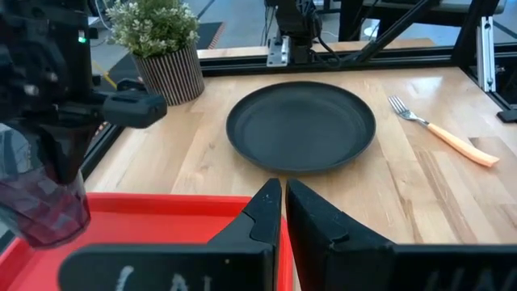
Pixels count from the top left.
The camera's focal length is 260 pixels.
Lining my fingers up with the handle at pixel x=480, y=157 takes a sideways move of 30.8 centimetres right.
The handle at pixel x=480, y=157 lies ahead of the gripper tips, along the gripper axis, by 25.4 centimetres.
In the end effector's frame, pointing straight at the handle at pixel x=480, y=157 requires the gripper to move down.
